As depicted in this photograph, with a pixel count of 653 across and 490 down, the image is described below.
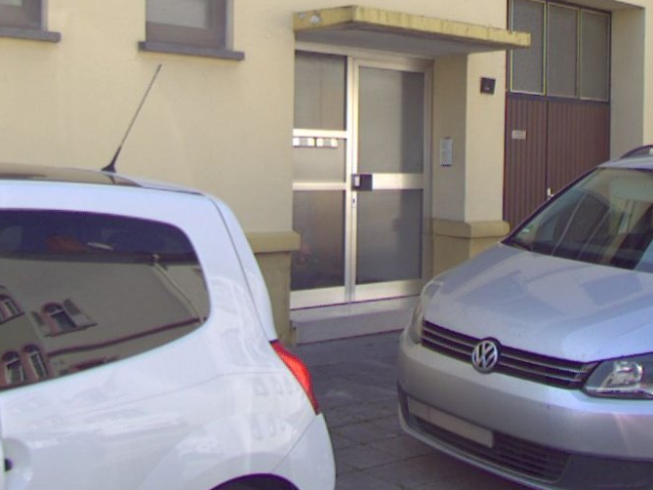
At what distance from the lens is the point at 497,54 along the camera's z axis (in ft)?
30.4

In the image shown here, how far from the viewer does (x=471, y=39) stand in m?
8.32

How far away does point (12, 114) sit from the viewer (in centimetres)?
595

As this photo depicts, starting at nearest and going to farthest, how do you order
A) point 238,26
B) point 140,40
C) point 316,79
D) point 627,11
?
point 140,40
point 238,26
point 316,79
point 627,11

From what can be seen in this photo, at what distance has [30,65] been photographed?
6.00m

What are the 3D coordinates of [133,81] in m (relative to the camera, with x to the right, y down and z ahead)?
(-1.33, -1.08, 6.55)

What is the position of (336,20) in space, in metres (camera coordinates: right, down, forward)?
(0.07, -1.62, 7.21)

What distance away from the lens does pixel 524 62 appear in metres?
10.3

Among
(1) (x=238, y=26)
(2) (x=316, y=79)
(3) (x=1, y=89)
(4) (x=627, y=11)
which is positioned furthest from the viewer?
(4) (x=627, y=11)

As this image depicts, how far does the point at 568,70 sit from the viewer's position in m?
11.9

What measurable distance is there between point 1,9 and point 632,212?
13.7ft

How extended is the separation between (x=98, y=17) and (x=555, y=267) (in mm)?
3402

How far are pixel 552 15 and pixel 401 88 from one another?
214cm

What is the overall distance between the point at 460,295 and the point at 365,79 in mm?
5657

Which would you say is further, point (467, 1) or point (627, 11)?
point (627, 11)

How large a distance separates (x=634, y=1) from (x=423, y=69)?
11.0 ft

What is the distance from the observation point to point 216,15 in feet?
23.3

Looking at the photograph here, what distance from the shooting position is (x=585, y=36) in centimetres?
1118

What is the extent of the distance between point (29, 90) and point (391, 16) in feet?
9.07

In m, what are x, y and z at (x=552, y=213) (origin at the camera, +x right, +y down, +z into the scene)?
(1.31, -0.18, 5.69)

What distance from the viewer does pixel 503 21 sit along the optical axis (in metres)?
9.31

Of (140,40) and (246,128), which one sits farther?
(246,128)
